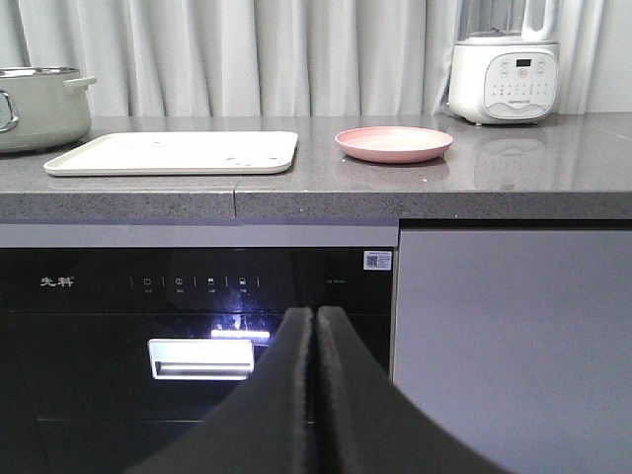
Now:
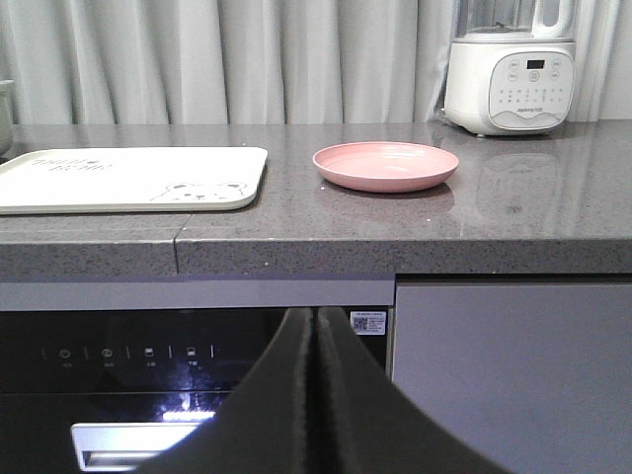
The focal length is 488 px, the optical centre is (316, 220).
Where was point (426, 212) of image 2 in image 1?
[423, 175]
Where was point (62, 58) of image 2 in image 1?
[122, 61]
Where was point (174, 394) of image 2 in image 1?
[228, 316]
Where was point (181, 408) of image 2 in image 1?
[233, 327]
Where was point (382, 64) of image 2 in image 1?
[395, 64]
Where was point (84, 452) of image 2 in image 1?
[156, 363]
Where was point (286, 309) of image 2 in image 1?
[315, 248]
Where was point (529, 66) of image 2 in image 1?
[518, 64]
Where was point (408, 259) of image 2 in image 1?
[408, 207]
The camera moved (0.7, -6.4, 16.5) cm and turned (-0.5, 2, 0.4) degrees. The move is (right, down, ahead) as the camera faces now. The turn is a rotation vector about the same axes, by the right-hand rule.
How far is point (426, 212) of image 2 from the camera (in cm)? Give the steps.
In image 1: (423, 175)
Lens distortion: small
Corrected for the turn = (423, 175) rotated by (0.5, -2, -0.4) degrees = (405, 170)
Disparity in y = 170 - 212 = -42 px
Pixels from centre = 170 - 220 = -50 px
Depth = (focal length * move down - pixels from centre * move ahead) / disparity = (488 * (-6.4) - (-50) * 16.5) / (-42) = (-3123.2 - (-825)) / (-42) = -2298.2 / (-42) = 54.7 cm
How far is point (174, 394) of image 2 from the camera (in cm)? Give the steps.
In image 1: (228, 316)
Lens distortion: small
Corrected for the turn = (228, 316) rotated by (0.5, -2, -0.4) degrees = (211, 313)
Disparity in y = 313 - 394 = -81 px
Pixels from centre = 313 - 220 = 93 px
Depth = (focal length * move down - pixels from centre * move ahead) / disparity = (488 * (-6.4) - 93 * 16.5) / (-81) = (-3123.2 - 1534.5) / (-81) = -4657.7 / (-81) = 57.5 cm
